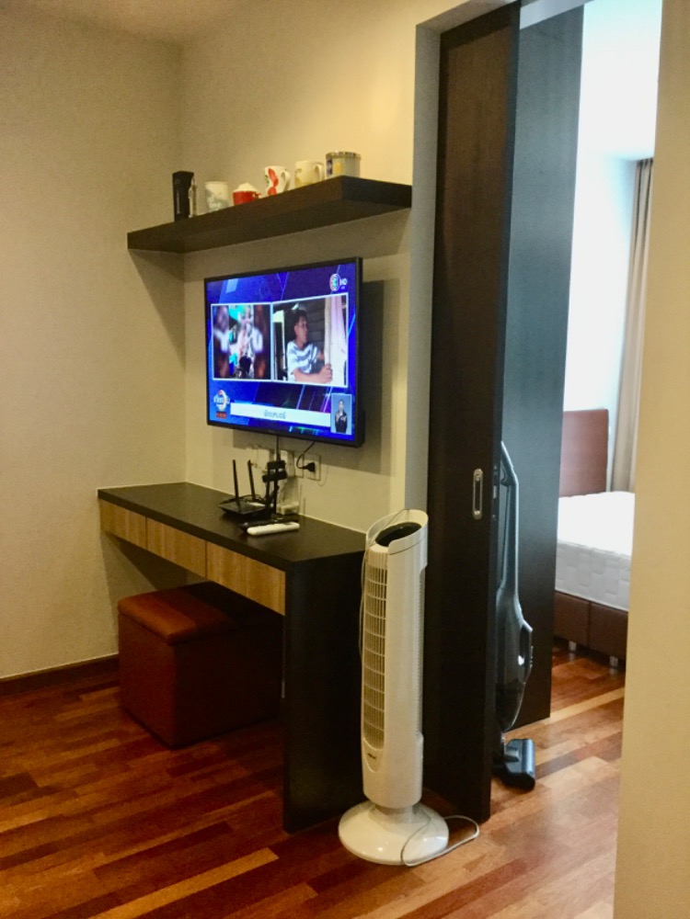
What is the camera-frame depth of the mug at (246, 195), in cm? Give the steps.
Edge pixels: (232, 201), (260, 194)
Physical size across the line of sight ~ 9.9 cm
Apparent size = sqrt((260 - 232)**2 + (201 - 194)**2) = 29 px
Focal length ~ 820 px
Distance from the camera = focal length * physical size / apparent size = 820 * 9.9 / 29 = 279.9 cm
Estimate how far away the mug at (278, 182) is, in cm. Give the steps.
Edge pixels: (273, 166), (273, 195)
Physical size across the line of sight ~ 9.3 cm
Apparent size = 195 - 166 = 29 px
Distance from the camera = focal length * physical size / apparent size = 820 * 9.3 / 29 = 263.0 cm
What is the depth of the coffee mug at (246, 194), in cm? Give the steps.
Edge pixels: (232, 195), (260, 195)
Physical size across the line of sight ~ 9.7 cm
Apparent size = 260 - 232 = 28 px
Distance from the camera = focal length * physical size / apparent size = 820 * 9.7 / 28 = 284.1 cm
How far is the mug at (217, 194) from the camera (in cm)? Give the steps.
Edge pixels: (216, 181), (216, 211)
Physical size across the line of sight ~ 10.7 cm
Apparent size = 211 - 181 = 30 px
Distance from the camera = focal length * physical size / apparent size = 820 * 10.7 / 30 = 292.5 cm
